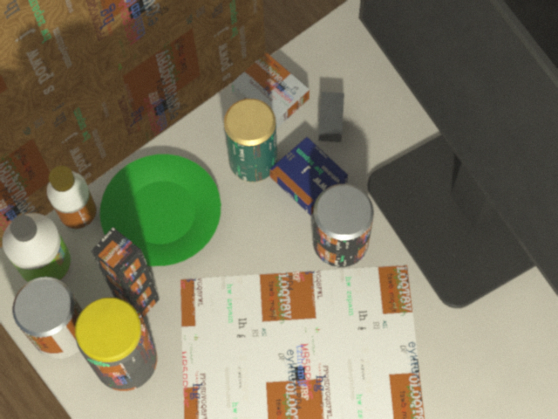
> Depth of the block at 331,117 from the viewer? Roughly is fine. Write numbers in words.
five feet
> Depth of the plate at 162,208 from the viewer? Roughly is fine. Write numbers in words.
five feet
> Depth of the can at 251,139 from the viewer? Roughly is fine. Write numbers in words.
four feet
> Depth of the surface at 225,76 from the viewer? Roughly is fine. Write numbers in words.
eight feet
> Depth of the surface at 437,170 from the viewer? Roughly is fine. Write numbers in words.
five feet
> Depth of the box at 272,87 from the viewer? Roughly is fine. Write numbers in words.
five feet
